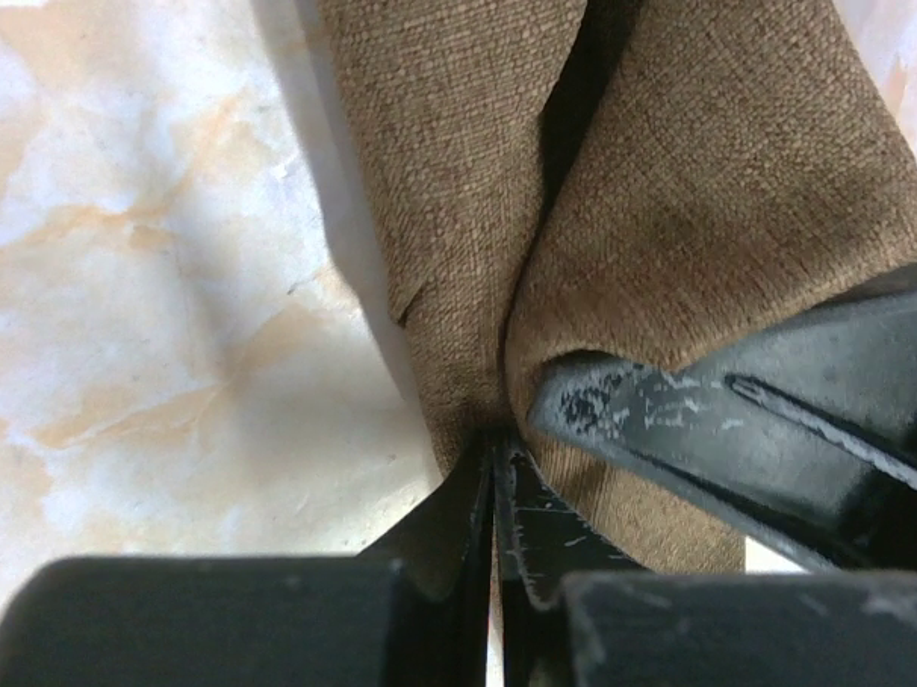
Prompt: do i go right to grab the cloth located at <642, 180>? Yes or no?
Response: yes

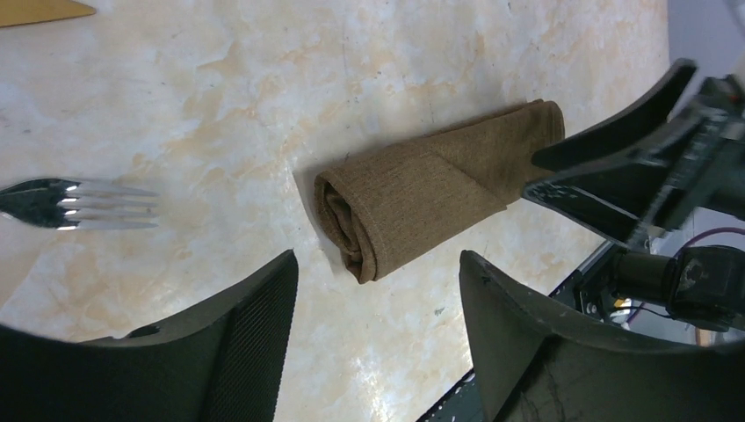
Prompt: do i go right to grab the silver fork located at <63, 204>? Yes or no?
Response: no

